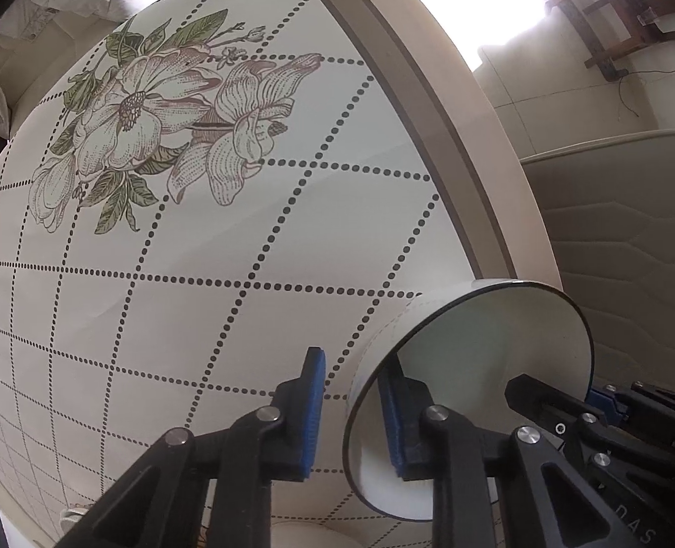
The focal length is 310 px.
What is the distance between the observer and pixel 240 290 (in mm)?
138

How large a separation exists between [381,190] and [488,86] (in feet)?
3.40

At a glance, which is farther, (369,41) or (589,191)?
(589,191)

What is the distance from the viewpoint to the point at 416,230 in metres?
0.14

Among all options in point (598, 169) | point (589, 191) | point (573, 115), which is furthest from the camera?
point (573, 115)

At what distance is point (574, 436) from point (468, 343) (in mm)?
71

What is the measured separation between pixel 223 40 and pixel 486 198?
0.16m

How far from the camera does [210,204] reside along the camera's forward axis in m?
0.13

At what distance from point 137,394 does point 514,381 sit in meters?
0.21

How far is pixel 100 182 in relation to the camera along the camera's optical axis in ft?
0.40

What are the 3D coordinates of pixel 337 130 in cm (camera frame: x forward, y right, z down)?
(13.0, 0.0, -6.7)

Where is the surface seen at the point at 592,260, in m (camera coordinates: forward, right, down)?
(0.284, 0.322, -0.018)

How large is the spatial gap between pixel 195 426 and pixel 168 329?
6.1cm

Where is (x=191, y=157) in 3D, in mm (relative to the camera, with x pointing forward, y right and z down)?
(126, -70, -56)

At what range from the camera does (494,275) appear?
0.480ft

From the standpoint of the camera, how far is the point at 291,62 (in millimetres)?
122

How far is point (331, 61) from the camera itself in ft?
0.40

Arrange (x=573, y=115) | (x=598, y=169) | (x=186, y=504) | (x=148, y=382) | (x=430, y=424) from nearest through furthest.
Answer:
(x=186, y=504) → (x=430, y=424) → (x=148, y=382) → (x=598, y=169) → (x=573, y=115)

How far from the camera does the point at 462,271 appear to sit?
0.14 m

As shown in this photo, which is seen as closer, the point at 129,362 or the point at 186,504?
the point at 186,504

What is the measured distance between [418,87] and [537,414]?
6.53 inches

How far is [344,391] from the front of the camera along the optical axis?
5.91 inches

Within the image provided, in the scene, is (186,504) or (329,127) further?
(329,127)
